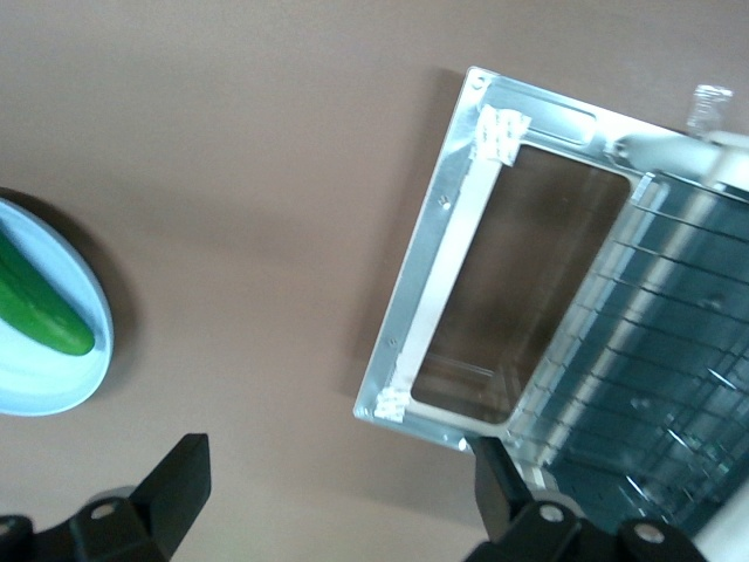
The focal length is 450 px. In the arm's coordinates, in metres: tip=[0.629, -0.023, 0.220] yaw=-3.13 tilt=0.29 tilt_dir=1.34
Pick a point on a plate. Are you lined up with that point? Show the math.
Plate: at (48, 374)
Where the gripper would land: (387, 234)
Error right in the picture ≈ -0.334 m
Error up in the picture ≈ -0.140 m
Picture right, in the arm's axes = (cos(yaw), sin(yaw)) = (cos(-3.13), sin(-3.13)) = (-1.000, -0.012)
Picture up, in the arm's axes = (-sin(yaw), cos(yaw)) = (0.012, -1.000)
Move = error right × picture right + error up × picture up = -0.334 × (-1.000, -0.012) + (-0.140) × (0.012, -1.000) = (0.332, 0.144) m
Target = tip + move = (0.629, -0.023) + (0.332, 0.144) = (0.961, 0.121) m
Length of the move = √(0.332² + 0.144²) = 0.362 m
Lined up (within 0.02 m)? 0.362 ≥ 0.02, so no
